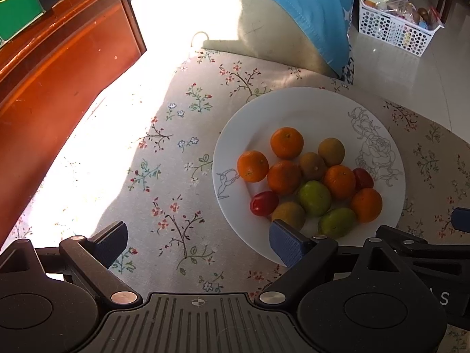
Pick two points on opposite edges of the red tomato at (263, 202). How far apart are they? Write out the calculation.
Real span ≈ 2.0 cm
Edges: (257, 193), (270, 213)
Span in pixels = √((270 − 257)² + (213 − 193)²) = 24 px
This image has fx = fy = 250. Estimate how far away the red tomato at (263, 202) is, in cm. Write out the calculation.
Distance = focal length × real span ÷ span in pixels = 250 × 2.0 ÷ 24 = 20.8 cm
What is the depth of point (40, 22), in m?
0.207
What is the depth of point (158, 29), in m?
0.370
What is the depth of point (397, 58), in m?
0.784
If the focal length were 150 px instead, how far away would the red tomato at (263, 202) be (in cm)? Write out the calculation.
Distance = focal length × real span ÷ span in pixels = 150 × 2.0 ÷ 24 = 12.5 cm
